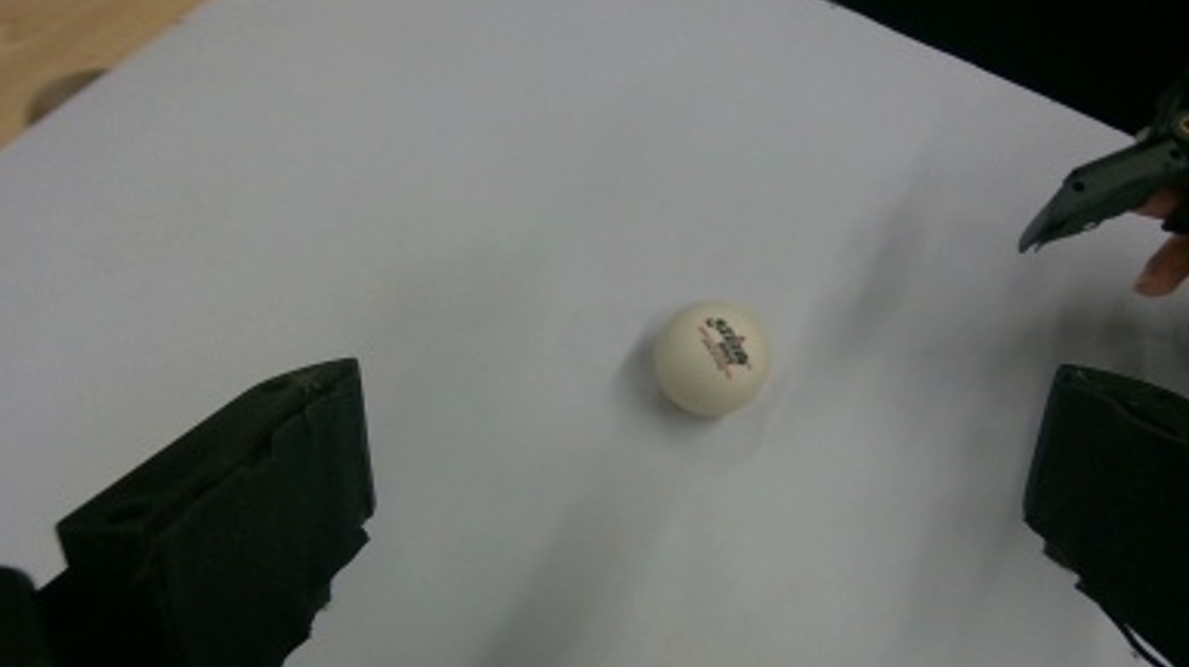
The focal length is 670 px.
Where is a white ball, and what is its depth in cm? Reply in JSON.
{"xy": [711, 347], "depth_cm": 21.7}
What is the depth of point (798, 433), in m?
0.25
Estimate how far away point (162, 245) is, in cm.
24.9
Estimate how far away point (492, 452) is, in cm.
23.2
